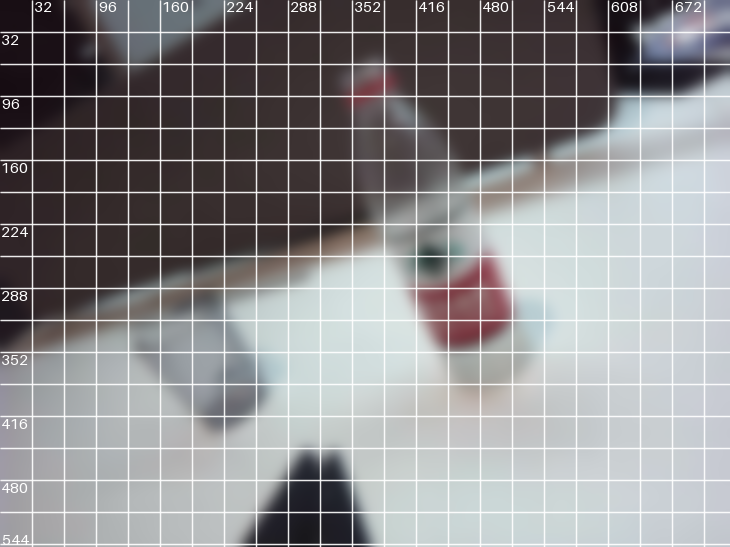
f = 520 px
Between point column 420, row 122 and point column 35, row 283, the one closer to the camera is point column 420, row 122.
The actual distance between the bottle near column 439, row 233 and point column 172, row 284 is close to 83.2 centimeters.
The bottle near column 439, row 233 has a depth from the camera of 31.3 centimeters.
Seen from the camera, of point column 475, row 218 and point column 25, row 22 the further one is point column 25, row 22.
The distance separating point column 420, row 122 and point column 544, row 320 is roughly 19.0 centimeters.
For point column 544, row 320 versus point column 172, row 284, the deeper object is point column 172, row 284.
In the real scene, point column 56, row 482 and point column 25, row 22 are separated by 374.1 centimeters, point to point.
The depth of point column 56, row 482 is 53.0 centimeters.
